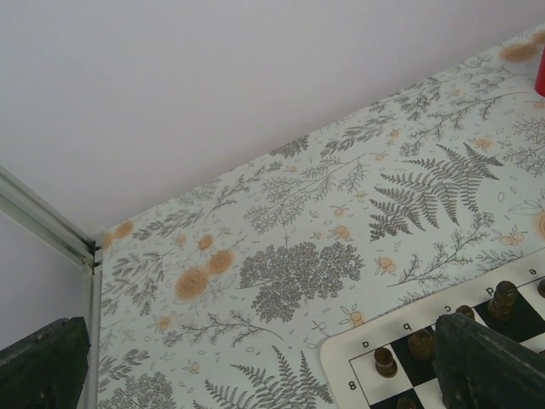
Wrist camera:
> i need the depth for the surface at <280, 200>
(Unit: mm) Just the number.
452
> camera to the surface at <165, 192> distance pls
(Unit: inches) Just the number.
20.8
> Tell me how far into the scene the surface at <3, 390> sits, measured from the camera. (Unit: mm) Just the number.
63
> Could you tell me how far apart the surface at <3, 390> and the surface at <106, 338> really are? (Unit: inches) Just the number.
15.3
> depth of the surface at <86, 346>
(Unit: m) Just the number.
0.094
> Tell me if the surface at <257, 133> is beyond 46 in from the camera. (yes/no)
No
